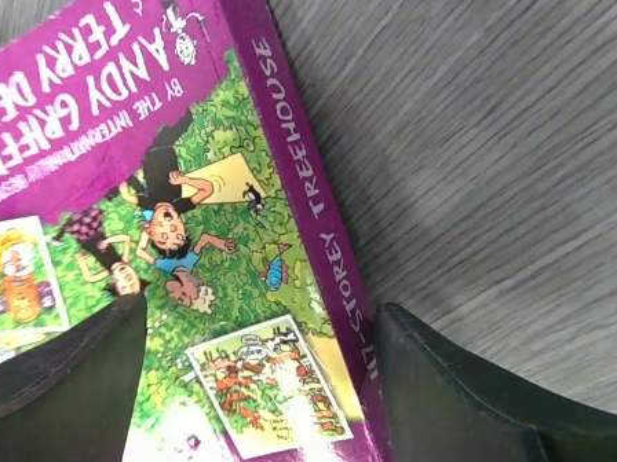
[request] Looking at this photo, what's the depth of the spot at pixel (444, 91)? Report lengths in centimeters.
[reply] 13.1 centimeters
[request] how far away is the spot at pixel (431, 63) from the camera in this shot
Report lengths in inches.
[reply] 5.1 inches
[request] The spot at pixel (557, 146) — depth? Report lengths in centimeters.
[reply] 12.4 centimeters
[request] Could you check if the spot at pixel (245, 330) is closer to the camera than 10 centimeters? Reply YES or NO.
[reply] NO
